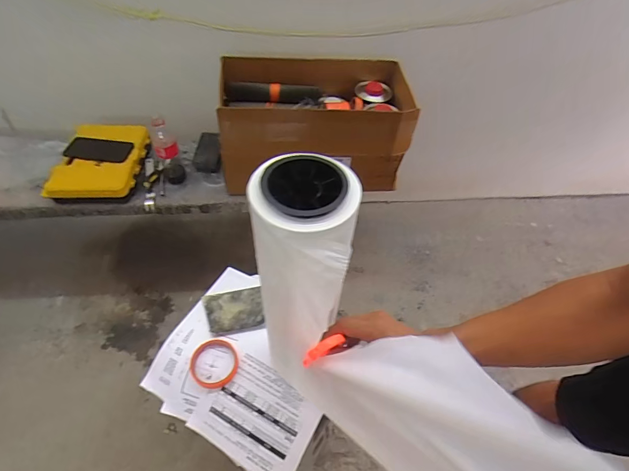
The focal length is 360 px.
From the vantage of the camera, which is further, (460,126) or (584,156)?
(584,156)

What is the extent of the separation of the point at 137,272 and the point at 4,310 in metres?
0.433

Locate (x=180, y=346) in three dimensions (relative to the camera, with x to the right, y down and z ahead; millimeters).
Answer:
(-266, 220, 715)

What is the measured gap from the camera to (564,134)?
1.489m

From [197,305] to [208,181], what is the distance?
395 millimetres

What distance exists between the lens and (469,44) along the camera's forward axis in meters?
1.071

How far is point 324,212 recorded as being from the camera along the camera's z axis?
331 millimetres

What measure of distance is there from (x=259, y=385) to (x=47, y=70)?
1.226 metres

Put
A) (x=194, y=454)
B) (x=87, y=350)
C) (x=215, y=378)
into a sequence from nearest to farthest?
(x=215, y=378) → (x=194, y=454) → (x=87, y=350)

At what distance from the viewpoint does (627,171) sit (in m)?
1.619

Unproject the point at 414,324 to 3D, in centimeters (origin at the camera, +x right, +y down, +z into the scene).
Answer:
(34.1, 30.4, 122.5)

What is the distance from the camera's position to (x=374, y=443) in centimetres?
43.6

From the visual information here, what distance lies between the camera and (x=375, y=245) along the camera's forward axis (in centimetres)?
141.6

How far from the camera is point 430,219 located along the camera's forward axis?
1545 mm

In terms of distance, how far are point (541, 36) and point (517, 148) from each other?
17.51 inches

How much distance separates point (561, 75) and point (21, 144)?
5.920 ft

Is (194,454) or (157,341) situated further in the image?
(157,341)

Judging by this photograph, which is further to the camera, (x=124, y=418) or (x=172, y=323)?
(x=172, y=323)

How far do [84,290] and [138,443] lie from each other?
21.98 inches

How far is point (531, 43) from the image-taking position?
116.5cm

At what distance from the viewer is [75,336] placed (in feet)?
3.772

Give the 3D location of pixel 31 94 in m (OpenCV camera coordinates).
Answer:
(-0.973, -0.485, 1.233)

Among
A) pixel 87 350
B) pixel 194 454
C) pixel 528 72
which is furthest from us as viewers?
pixel 528 72
